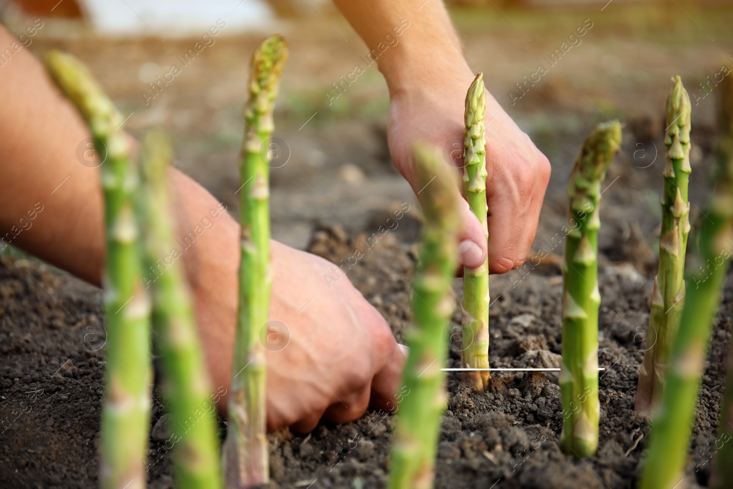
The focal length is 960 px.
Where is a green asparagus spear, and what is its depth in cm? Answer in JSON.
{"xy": [669, 255], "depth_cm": 53.3}
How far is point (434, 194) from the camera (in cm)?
41.0
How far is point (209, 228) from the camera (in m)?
0.552
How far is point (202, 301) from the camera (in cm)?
53.6
